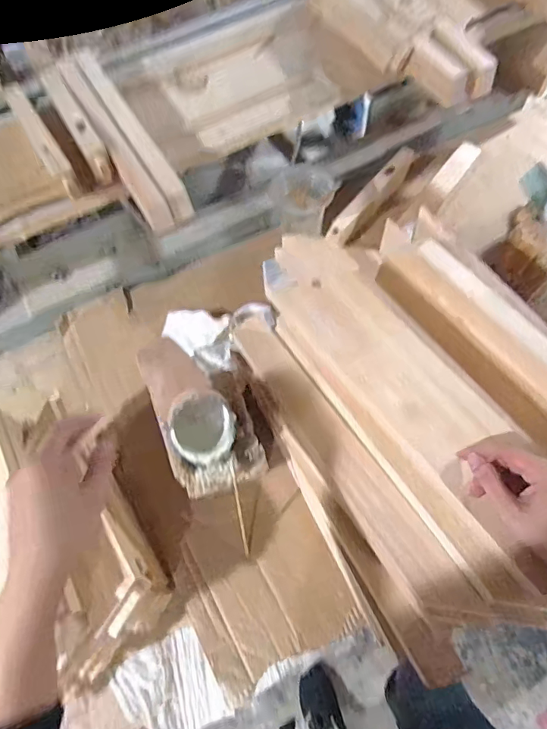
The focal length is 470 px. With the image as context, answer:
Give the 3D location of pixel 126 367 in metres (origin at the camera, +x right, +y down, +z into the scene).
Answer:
(-0.264, 0.005, 0.848)

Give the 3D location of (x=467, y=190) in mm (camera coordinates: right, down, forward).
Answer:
(414, -371, 1006)

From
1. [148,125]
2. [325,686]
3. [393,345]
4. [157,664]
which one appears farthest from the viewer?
[325,686]

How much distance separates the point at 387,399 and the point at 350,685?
984 mm

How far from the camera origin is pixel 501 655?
3.884ft

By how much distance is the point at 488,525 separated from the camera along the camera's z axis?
0.458m

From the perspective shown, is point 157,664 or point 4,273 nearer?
point 157,664

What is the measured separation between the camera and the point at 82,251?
86.9 centimetres

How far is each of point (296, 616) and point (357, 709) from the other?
0.695 metres

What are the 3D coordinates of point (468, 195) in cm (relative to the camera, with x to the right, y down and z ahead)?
(41.3, -35.7, 99.9)

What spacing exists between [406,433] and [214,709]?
0.449 metres

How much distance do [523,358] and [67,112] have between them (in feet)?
2.339

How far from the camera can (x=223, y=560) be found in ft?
2.267

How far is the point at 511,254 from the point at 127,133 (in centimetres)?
70.9

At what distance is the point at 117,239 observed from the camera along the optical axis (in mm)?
872

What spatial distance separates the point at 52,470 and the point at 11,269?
2.022 feet

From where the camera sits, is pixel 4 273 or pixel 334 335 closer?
pixel 334 335

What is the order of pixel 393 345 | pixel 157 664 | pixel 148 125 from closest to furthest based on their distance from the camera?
pixel 393 345 < pixel 157 664 < pixel 148 125

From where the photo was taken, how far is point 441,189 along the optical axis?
3.244ft

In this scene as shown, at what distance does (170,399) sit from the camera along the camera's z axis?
0.602m

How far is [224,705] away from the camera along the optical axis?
61.6 centimetres

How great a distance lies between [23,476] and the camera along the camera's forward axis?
14.27 inches

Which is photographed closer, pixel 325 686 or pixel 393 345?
pixel 393 345
